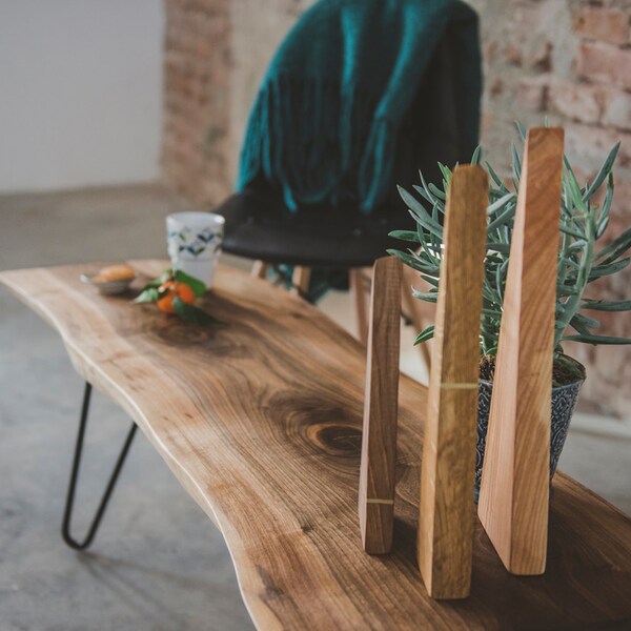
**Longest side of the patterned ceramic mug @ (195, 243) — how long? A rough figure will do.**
0.1 m

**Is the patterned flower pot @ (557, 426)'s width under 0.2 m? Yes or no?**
Yes

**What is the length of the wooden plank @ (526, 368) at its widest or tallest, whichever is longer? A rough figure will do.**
0.4 m

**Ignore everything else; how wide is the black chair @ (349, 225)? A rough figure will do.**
0.5 m

